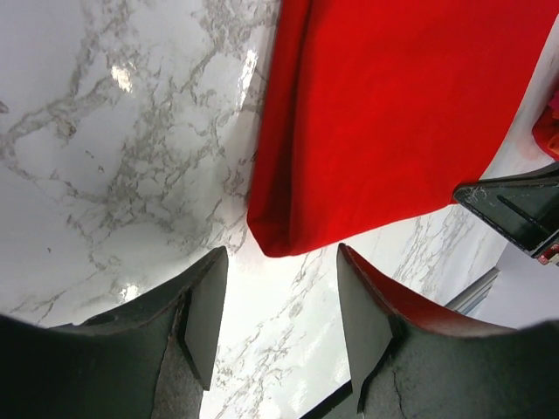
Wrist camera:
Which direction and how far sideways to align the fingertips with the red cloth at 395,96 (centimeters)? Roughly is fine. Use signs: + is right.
6
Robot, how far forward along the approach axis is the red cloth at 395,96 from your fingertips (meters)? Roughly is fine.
0.08
